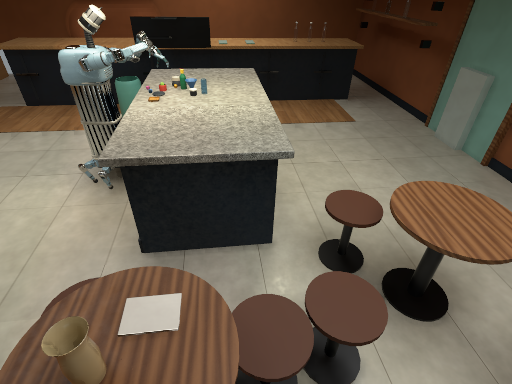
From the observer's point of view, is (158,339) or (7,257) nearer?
(158,339)

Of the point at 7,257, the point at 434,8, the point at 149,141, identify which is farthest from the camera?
the point at 434,8

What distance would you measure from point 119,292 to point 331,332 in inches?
37.30

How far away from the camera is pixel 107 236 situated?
2573 millimetres

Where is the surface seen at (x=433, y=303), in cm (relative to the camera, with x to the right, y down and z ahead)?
(122.6, 77.0, 208.3)

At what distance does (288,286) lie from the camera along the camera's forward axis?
7.204 feet

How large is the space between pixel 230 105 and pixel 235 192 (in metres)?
0.864

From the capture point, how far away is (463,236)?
158.9 centimetres

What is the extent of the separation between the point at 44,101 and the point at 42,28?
2192 mm

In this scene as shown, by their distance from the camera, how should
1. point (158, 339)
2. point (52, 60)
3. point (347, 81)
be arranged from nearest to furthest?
point (158, 339) < point (52, 60) < point (347, 81)

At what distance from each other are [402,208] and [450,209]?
28.4cm

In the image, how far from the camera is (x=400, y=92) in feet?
17.635

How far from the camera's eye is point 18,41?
470.8 centimetres

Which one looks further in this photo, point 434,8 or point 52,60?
point 52,60

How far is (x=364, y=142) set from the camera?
4.166 m

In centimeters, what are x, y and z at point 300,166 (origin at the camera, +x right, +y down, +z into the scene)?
(53.1, -30.4, 359.8)

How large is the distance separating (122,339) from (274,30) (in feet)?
22.544

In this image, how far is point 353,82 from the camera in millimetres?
6583

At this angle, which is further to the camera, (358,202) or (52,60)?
(52,60)

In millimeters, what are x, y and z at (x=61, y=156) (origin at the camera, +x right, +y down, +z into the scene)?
(-2367, -432, 3671)

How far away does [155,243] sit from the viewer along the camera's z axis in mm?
2374

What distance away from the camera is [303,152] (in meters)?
3.889

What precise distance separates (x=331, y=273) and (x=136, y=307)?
39.15 inches
